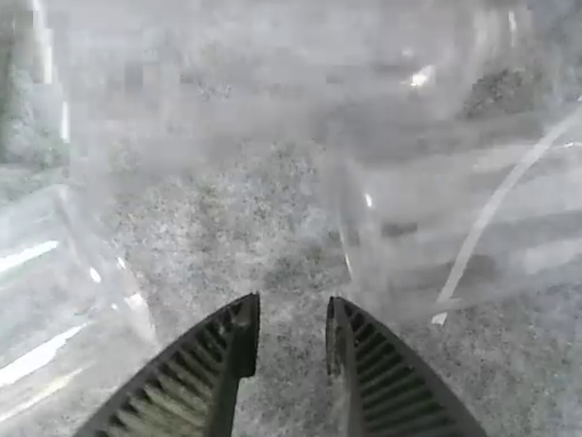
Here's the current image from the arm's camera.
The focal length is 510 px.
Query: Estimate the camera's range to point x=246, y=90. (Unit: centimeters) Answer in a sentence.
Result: Point x=246, y=90 sits 14.4cm from the camera.
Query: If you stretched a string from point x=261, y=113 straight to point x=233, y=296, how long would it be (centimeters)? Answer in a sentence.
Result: The estimated distance from point x=233, y=296 to point x=261, y=113 is 5.1cm.
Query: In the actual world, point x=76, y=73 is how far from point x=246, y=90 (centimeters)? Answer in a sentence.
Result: The actual distance between point x=76, y=73 and point x=246, y=90 is close to 4.5cm.
